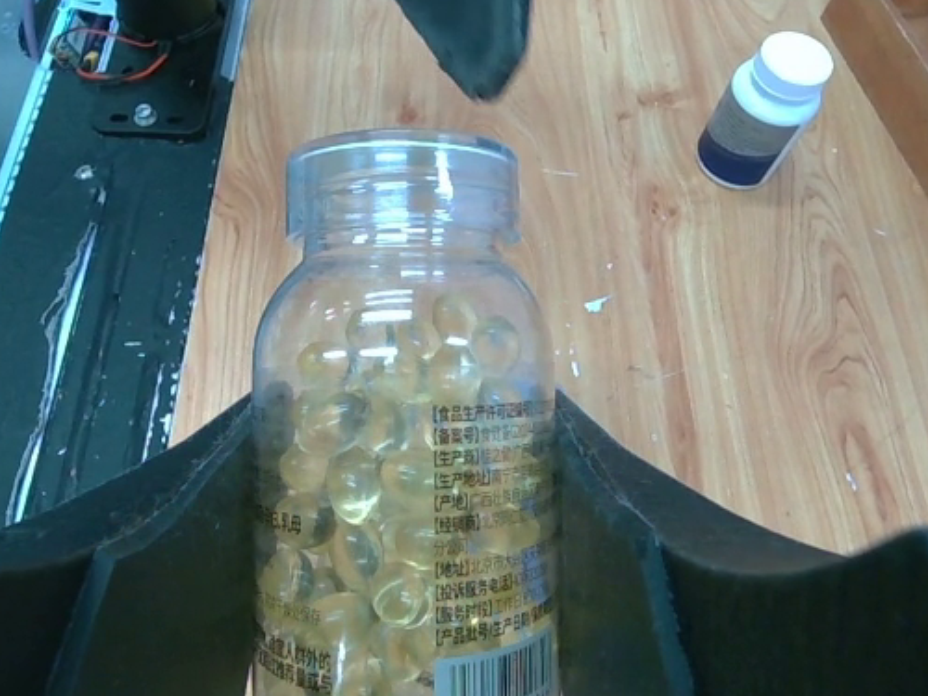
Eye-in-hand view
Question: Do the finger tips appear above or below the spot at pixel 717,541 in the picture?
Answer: Above.

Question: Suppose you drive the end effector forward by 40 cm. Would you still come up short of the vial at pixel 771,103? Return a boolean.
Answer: False

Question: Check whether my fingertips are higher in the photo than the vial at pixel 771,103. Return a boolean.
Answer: False.

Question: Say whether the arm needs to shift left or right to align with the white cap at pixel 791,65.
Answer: Right.

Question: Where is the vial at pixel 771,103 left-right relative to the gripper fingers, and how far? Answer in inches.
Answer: 7.4 in right.

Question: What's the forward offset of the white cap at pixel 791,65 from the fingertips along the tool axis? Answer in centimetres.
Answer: 26.6 cm.

